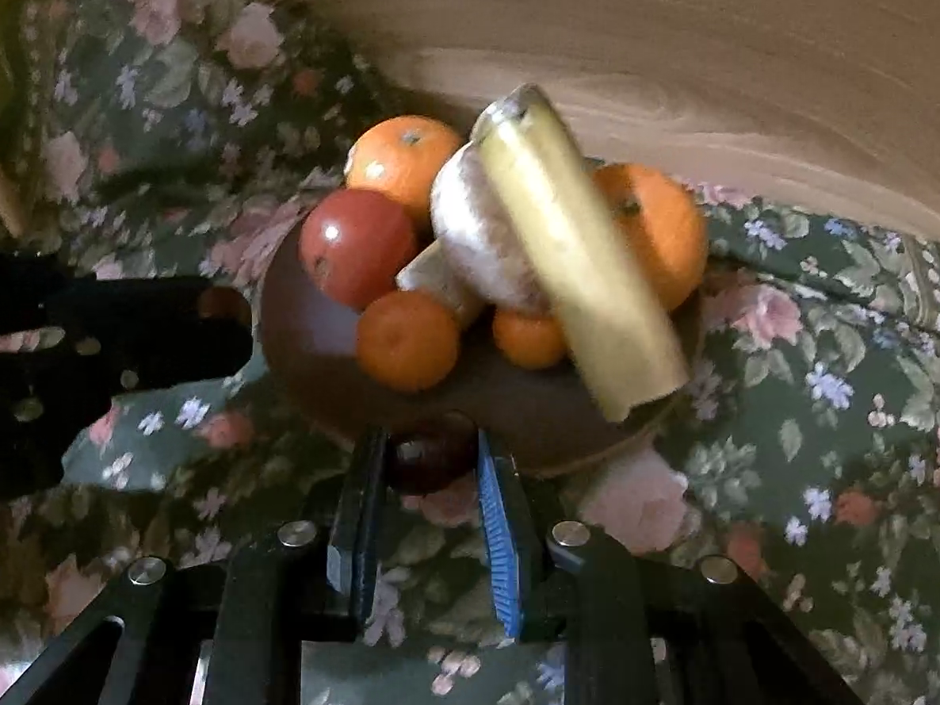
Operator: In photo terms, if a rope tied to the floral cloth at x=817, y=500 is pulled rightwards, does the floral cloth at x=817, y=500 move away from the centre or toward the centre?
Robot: Away from the centre
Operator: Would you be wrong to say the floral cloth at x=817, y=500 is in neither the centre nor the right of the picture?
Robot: Yes
